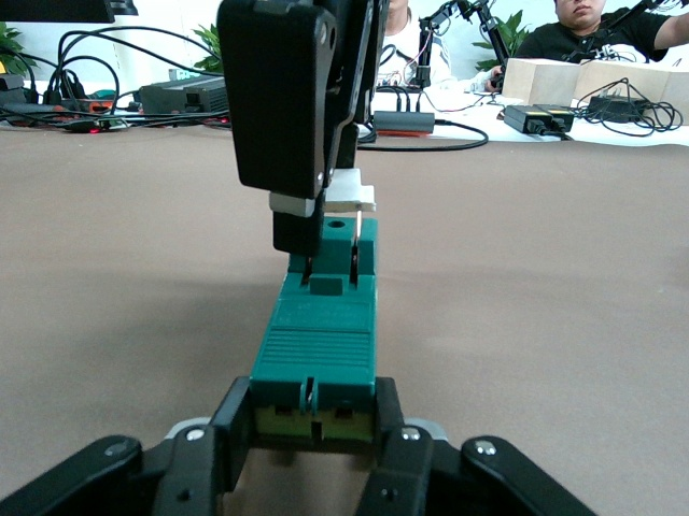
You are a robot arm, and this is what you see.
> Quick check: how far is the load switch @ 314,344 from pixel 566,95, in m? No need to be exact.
about 0.96 m
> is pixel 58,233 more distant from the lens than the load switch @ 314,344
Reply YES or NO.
YES
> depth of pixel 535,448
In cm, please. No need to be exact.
about 15 cm
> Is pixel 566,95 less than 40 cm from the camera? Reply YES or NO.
NO
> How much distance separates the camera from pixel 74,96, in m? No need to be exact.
about 0.72 m
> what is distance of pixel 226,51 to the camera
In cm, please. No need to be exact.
about 13 cm
